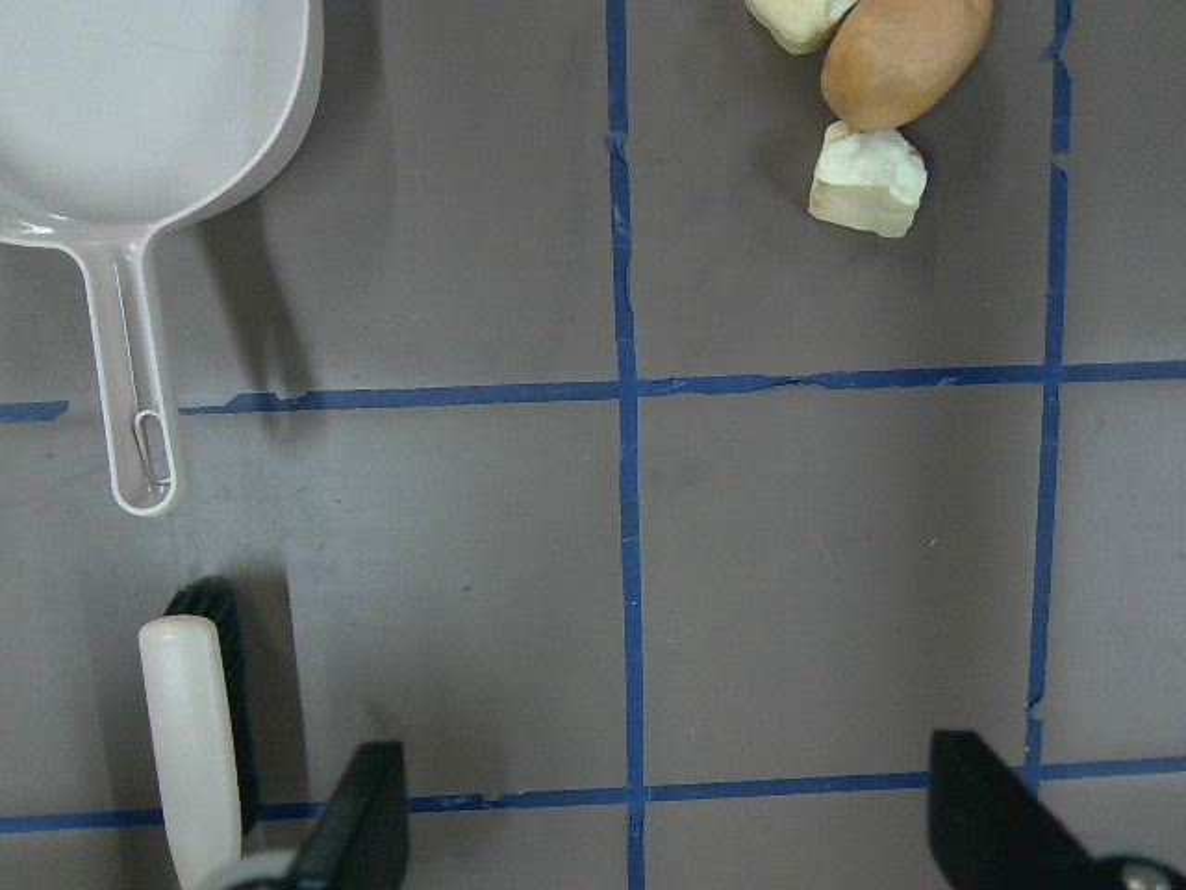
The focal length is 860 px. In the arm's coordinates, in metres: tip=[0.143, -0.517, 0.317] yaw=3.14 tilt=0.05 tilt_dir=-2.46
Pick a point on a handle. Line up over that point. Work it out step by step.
Handle: pixel (117, 269)
Spot straight below the gripper: (599, 502)
Offset right in the image ≈ -0.221 m
Offset up in the image ≈ 0.126 m
Image right, in the arm's axes = (cos(yaw), sin(yaw)) = (cos(3.14), sin(3.14)) = (-1.000, 0.002)
Image up, in the arm's axes = (-sin(yaw), cos(yaw)) = (-0.002, -1.000)
Move = offset right × image right + offset up × image up = -0.221 × (-1.000, 0.002) + 0.126 × (-0.002, -1.000) = (0.221, -0.126) m
Target = tip + move = (0.143, -0.517) + (0.221, -0.126) = (0.364, -0.643) m
Distance to move = √(0.221² + (-0.126)²) = 0.254 m
Already lined up (within 0.02 m)? 0.254 ≥ 0.02, so no
